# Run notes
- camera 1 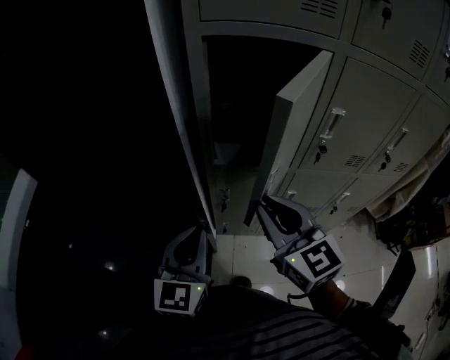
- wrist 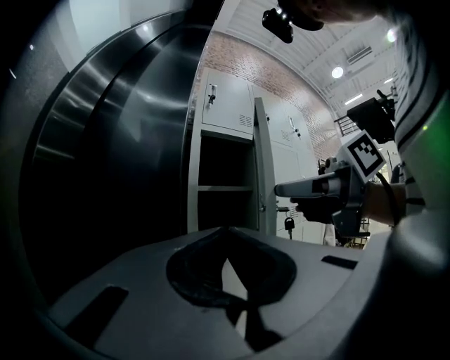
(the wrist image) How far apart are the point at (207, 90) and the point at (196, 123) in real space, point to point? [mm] Roughly 215 millimeters in a straight line.
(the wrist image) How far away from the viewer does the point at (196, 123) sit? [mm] It's 372 millimeters away.
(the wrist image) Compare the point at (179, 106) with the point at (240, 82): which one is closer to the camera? The point at (179, 106), I think.
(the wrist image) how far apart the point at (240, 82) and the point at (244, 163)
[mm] Close to 515 millimeters.
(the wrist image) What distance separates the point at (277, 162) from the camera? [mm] Maybe 497 millimeters.
